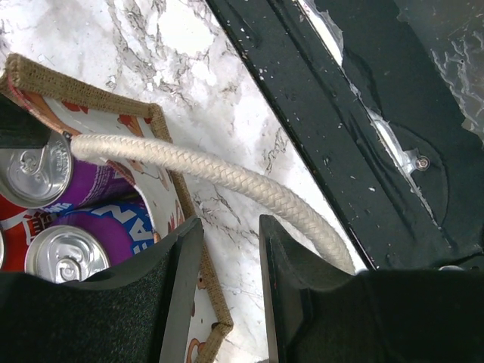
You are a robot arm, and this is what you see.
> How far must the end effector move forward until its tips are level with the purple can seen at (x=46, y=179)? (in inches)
1.1 inches.
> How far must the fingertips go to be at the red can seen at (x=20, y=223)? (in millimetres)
132 millimetres.
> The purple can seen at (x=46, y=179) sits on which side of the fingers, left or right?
Left.
